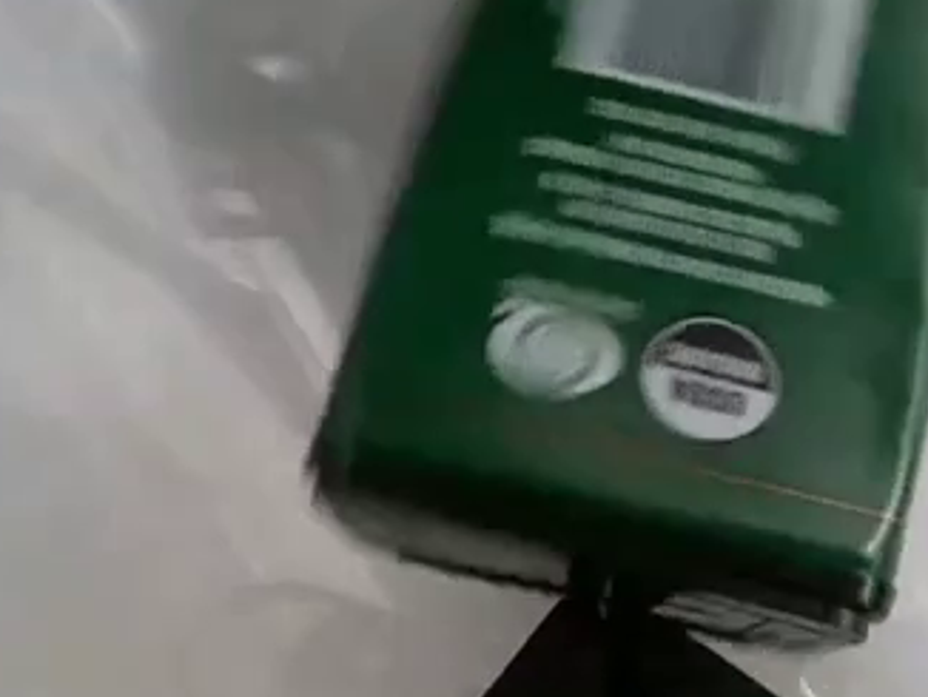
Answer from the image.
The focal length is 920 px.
<question>How far off is the round logos at x=713, y=379 from whoever took this picture?</question>
<answer>10 centimetres</answer>
<question>Compared to 2.9 centimetres, is the round logos at x=713, y=379 wider? True or false?</question>
<answer>false</answer>
